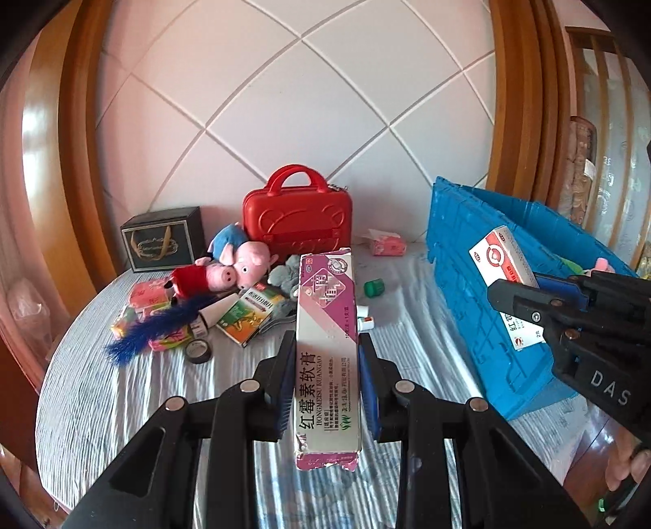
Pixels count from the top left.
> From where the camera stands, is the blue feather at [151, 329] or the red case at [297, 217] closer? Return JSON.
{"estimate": "blue feather"}
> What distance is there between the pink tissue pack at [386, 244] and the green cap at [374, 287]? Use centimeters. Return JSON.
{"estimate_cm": 24.6}
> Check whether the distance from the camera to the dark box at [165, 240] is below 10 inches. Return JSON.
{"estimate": false}
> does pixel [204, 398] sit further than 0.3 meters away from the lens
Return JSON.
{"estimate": true}
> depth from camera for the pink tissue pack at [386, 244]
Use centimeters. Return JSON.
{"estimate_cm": 80.8}
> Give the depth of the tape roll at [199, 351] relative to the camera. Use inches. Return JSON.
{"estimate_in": 17.3}
